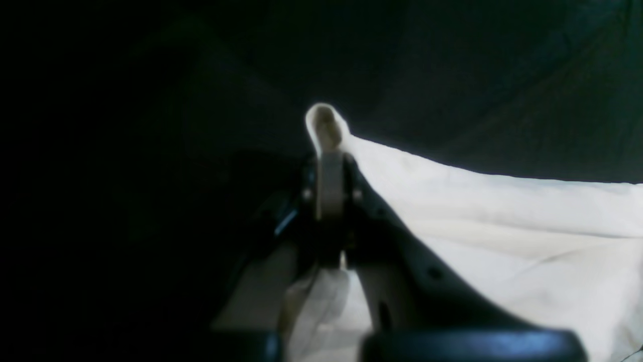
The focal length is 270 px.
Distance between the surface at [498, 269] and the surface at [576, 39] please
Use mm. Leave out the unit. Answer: 213
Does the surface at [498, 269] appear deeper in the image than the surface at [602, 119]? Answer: no
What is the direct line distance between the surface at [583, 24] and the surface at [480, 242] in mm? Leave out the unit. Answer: 222
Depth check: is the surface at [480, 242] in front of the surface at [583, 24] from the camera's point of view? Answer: yes
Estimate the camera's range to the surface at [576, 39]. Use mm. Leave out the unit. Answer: 231
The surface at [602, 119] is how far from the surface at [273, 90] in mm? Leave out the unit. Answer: 283
